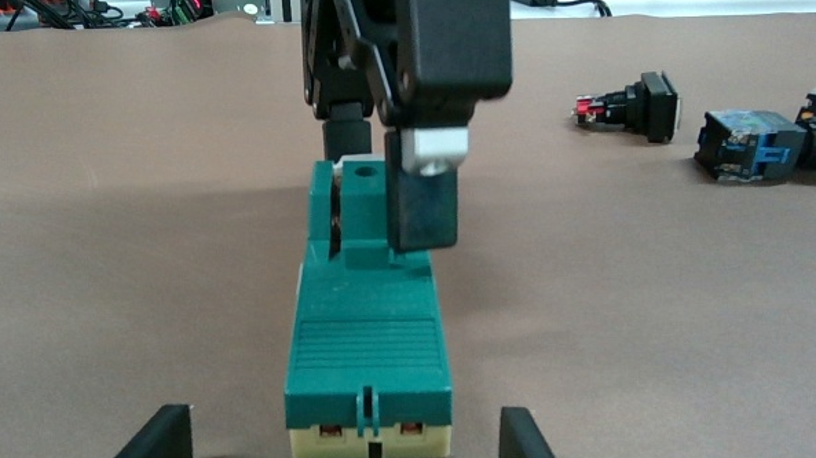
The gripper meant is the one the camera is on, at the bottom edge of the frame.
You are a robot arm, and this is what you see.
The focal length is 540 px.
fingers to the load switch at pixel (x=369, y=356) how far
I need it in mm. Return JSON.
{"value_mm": 38}
